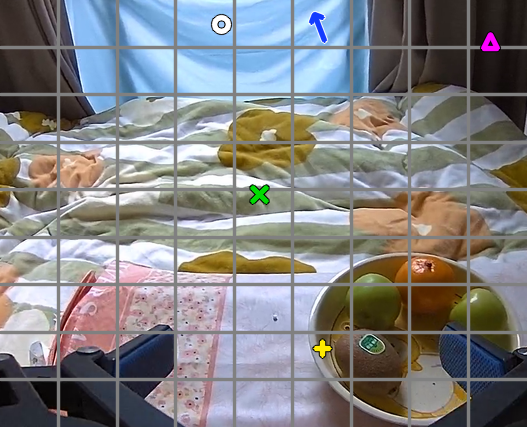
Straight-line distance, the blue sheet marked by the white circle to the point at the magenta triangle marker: 98.6 centimetres.
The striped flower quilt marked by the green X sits 89.8 centimetres from the camera.
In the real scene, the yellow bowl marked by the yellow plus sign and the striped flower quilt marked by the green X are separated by 58.1 centimetres, point to point.
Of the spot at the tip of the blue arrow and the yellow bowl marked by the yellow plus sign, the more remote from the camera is the spot at the tip of the blue arrow.
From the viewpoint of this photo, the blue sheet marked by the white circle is 143.9 centimetres away.
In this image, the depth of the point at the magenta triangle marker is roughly 118.2 centimetres.
